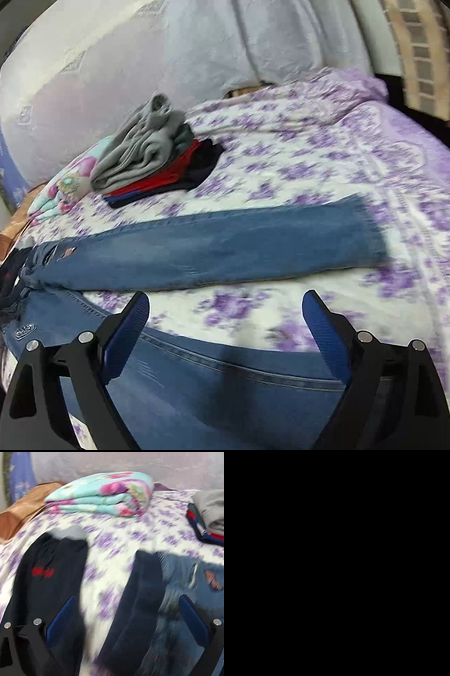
Please tell me the depth of the folded floral blanket at (103, 494) as seen from the camera.
[A] 17.7 cm
[B] 159.0 cm
[C] 36.9 cm
[D] 76.6 cm
Answer:
C
I'm trying to figure out if the dark navy waistband at (138, 610) or the spot at (205, 636) is closer to the camera. Which?
[A] the dark navy waistband at (138, 610)
[B] the spot at (205, 636)
Answer:
B
So how far is the spot at (92, 567) from the dark navy waistband at (138, 610)?
[A] 8.2 cm
[B] 17.3 cm
[C] 11.9 cm
Answer:
C
In terms of depth, which comes first from the camera: the spot at (178, 586) or the spot at (143, 466)?
[A] the spot at (178, 586)
[B] the spot at (143, 466)
Answer:
A
closer to camera: the spot at (152, 563) or the spot at (92, 567)?
[A] the spot at (152, 563)
[B] the spot at (92, 567)
Answer:
A
The folded floral blanket at (103, 494) to the spot at (205, 636), how far?
[A] 43.2 cm
[B] 25.6 cm
[C] 15.1 cm
Answer:
A
